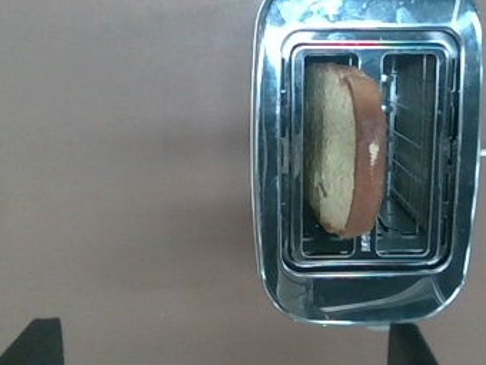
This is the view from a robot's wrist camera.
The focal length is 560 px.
**How far must I push the gripper forward so the fingertips line up with the bread at (x=345, y=128) (cm)? Use a full sentence.**
Counting only the direction the gripper points, the bread at (x=345, y=128) is ahead of the jaw tips by 17.5 cm.

**Which direction and how far sideways to align the fingertips with the bread at (x=345, y=128) (cm)? Use a full sentence.**
Laterally, the bread at (x=345, y=128) lies away from the gripper tips by 5.9 cm to the right.

**Give the distance from the end effector fingertips to the toaster at (x=402, y=23). Report lengths in cm. Use a full sentence.**
The Euclidean distance from the gripper fingertips to the toaster at (x=402, y=23) is 25.3 cm.

